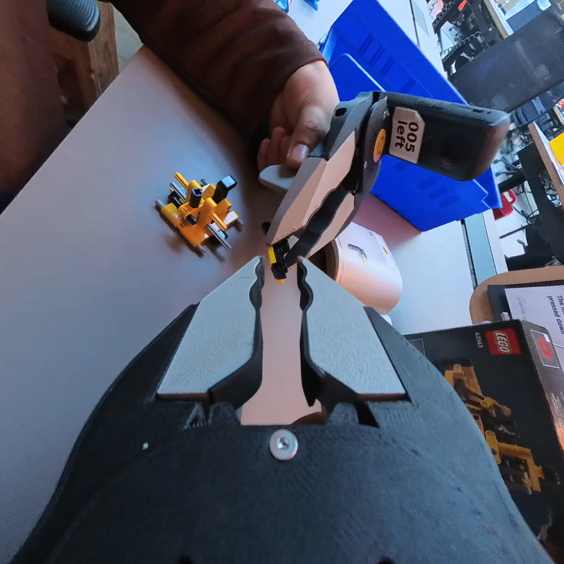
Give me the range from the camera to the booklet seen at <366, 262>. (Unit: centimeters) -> 25.9 centimeters.
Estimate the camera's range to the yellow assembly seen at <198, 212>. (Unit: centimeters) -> 18.7 centimeters.
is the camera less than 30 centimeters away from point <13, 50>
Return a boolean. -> True
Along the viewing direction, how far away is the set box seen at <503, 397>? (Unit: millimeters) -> 184 millimeters.
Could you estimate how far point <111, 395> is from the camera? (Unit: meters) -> 0.063 meters.
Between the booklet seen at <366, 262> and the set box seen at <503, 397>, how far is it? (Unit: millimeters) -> 156 millimeters.
